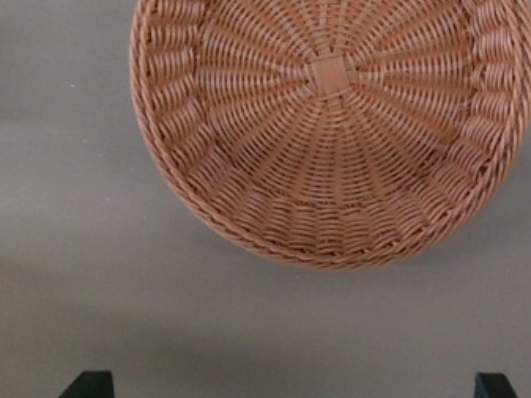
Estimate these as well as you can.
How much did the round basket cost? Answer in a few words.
Can't tell from the photo.
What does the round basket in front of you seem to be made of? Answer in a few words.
Woven wicker or a wicker-like material.
Along the hand's own axes, what displacement gets it to the basket at [333, 60] (m)? Answer in JSON. Positive means right and down and forward.
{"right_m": 0.005, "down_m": -0.096, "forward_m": 0.334}
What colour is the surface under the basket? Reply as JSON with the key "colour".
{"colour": "grey"}
